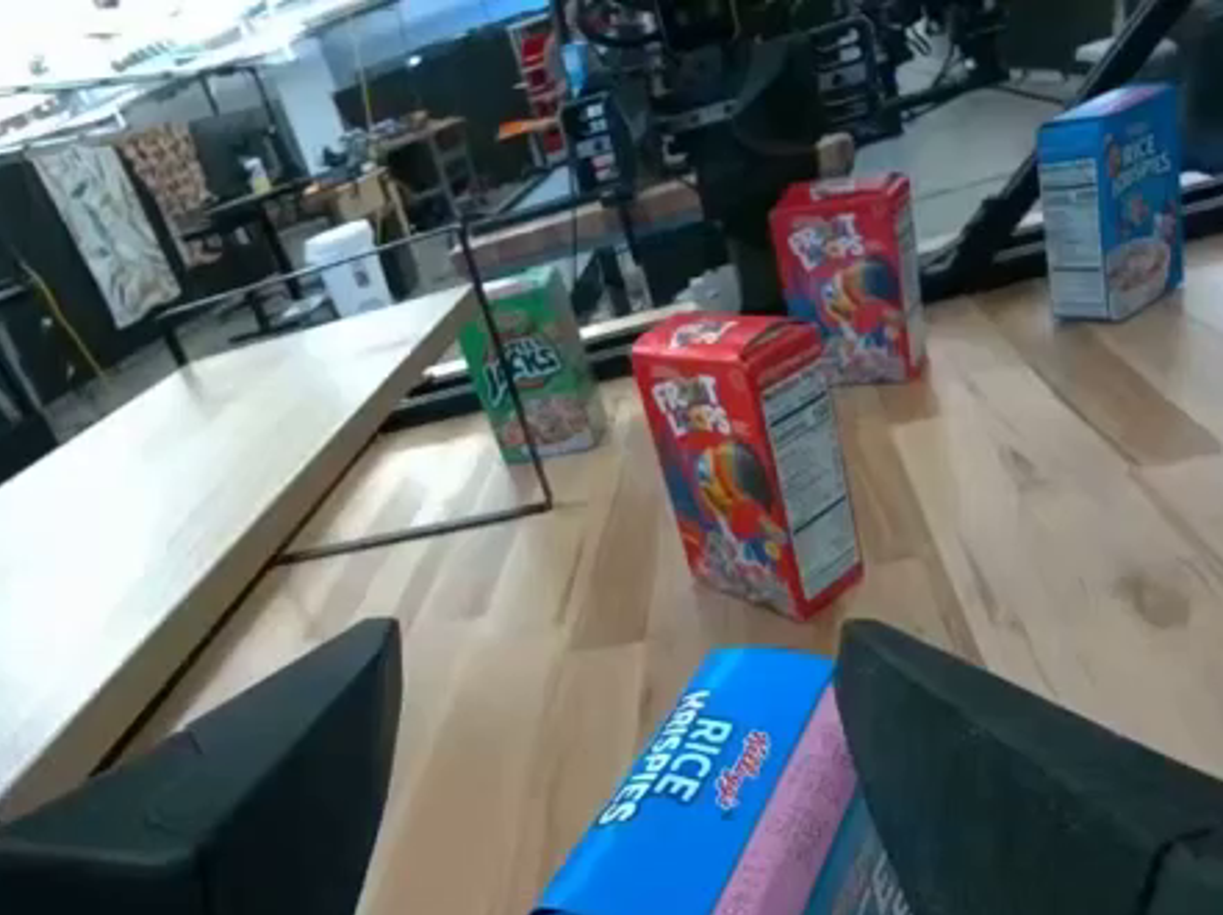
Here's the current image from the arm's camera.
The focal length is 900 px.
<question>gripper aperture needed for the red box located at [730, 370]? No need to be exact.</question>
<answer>Approx. 8 cm</answer>
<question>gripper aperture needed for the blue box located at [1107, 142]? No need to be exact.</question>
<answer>Approx. 8 cm</answer>
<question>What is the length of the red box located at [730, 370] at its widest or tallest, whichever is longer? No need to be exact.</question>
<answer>Approx. 13 cm</answer>
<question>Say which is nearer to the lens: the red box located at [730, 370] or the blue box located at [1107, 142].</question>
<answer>The red box</answer>
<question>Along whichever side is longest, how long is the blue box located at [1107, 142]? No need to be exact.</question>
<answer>Approx. 13 cm</answer>
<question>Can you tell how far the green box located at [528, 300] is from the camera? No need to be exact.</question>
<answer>Approx. 58 cm</answer>
